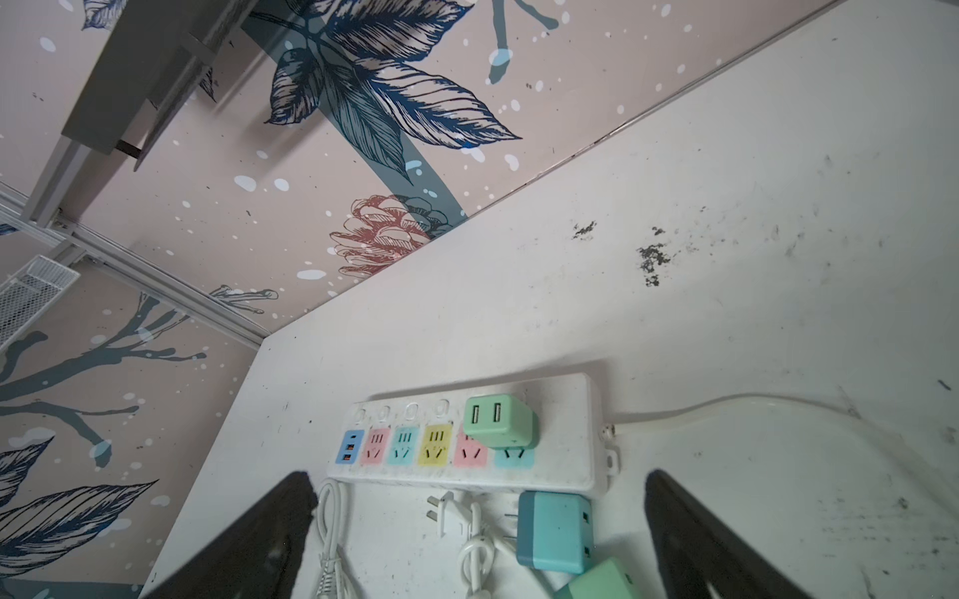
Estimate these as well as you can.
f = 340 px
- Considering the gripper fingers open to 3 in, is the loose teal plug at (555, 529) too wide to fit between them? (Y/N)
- N
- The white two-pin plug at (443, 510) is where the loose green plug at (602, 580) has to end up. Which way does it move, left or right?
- left
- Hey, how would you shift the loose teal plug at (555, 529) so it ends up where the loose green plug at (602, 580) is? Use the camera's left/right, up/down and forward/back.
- 0.8 in to the right, 0.4 in down, 1.0 in back
